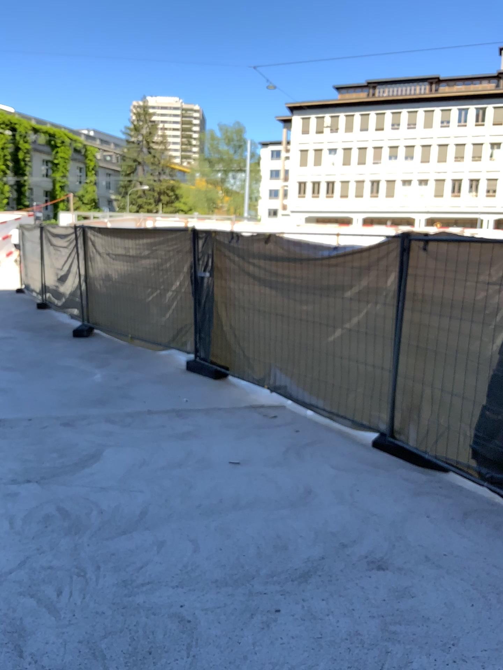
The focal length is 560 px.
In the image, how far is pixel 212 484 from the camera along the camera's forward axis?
3975 millimetres

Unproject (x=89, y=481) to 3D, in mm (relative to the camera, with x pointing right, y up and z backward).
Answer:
(-1138, -1035, -3930)

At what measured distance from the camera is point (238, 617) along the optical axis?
2.46 meters

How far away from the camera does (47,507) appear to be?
11.4 feet

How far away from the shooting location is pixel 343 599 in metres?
2.63

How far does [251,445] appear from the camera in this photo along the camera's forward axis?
16.1 feet

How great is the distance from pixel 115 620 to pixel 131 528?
852mm

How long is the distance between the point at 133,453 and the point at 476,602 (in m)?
2.80

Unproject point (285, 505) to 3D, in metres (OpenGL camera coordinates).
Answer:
(0.21, -1.12, -3.66)

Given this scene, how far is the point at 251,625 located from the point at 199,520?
40.6 inches

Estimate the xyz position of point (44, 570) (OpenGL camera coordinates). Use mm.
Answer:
(-1022, -1168, -2773)

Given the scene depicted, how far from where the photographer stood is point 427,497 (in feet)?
12.8

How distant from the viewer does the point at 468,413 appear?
4.45 m

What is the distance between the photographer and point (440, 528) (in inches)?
134

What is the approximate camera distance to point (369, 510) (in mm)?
3629
